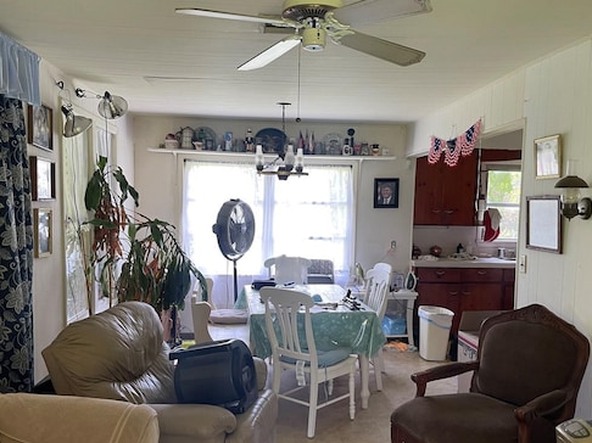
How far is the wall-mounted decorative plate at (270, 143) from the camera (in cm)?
555.1
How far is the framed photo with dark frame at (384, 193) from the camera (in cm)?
576.2
